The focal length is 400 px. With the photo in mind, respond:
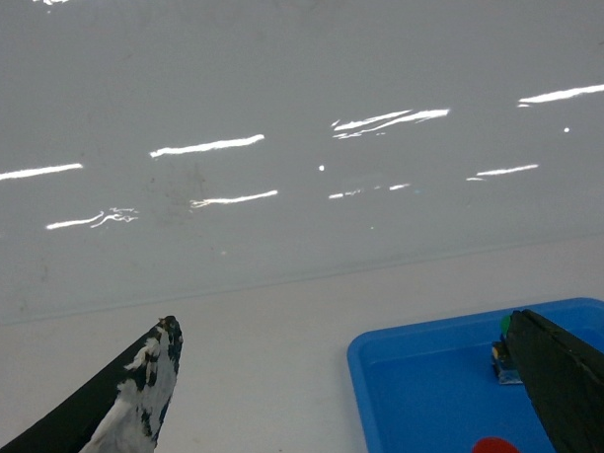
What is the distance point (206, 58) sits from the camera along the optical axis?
1.940 ft

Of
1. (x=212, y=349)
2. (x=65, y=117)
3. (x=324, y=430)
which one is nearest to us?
(x=324, y=430)

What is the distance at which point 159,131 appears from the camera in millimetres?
607

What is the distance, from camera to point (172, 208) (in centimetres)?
62.6

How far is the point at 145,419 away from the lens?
0.260ft

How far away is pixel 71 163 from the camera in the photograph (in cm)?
61.0

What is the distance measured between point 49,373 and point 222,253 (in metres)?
0.281

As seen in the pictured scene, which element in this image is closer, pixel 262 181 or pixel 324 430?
pixel 324 430

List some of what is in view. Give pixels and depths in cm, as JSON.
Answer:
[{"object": "tray", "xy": [360, 360], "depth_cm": 44.4}]

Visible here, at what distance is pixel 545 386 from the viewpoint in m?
0.085

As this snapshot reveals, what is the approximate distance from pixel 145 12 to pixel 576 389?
66.5 centimetres

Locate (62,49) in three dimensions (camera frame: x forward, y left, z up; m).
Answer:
(0.585, 0.343, 0.254)

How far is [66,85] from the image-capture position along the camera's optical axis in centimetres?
59.3

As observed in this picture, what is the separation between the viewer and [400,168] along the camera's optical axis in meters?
0.627

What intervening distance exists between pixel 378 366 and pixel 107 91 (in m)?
0.541

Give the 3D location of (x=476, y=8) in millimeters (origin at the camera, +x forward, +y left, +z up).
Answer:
(593, -260, 327)

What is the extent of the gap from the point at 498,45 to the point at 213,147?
0.462m
